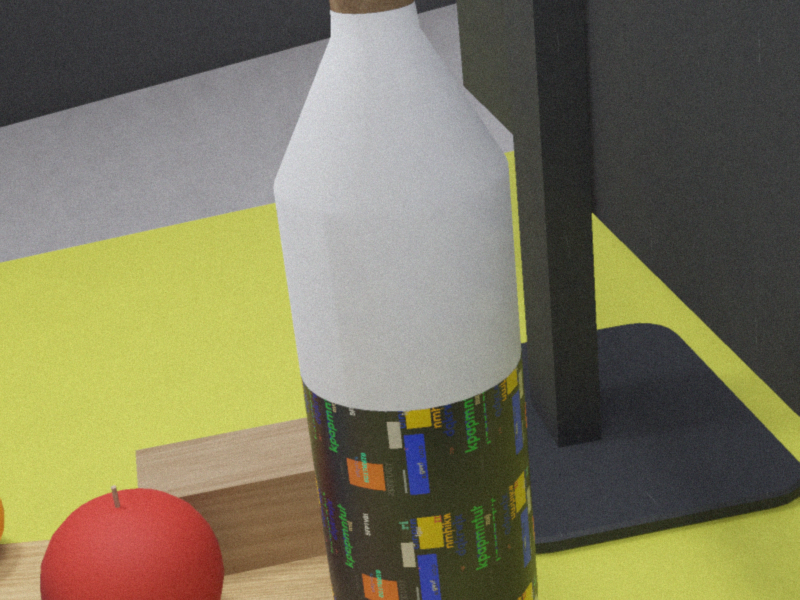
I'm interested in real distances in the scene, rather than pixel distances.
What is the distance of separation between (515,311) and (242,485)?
0.688ft

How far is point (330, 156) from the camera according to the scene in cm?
46.2

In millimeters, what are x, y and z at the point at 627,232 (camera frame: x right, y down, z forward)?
(110, -33, 638)

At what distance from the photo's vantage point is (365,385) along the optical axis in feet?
1.592

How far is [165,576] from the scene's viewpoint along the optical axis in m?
0.575

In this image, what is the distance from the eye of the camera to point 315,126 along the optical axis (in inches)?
18.44

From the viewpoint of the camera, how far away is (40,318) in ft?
3.294

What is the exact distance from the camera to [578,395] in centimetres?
72.6

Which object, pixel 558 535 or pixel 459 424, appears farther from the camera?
pixel 558 535

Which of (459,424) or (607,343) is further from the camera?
(607,343)

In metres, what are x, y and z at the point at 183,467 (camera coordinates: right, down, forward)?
(-0.110, 0.085, 0.673)

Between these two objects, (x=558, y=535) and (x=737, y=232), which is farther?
(x=558, y=535)

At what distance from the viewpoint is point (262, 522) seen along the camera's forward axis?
0.662 m

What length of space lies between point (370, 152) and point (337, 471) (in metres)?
0.130

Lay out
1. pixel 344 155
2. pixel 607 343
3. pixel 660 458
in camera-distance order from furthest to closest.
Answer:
pixel 607 343 → pixel 660 458 → pixel 344 155

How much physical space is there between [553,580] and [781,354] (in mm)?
205

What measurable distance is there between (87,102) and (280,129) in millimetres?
799

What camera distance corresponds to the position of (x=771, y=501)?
675 mm

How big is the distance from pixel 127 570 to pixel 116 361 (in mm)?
366

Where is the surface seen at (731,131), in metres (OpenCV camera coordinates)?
(0.124, -0.063, 0.497)

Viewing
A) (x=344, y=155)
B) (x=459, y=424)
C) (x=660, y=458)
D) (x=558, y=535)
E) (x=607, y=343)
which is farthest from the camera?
(x=607, y=343)

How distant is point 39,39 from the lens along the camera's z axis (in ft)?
12.794
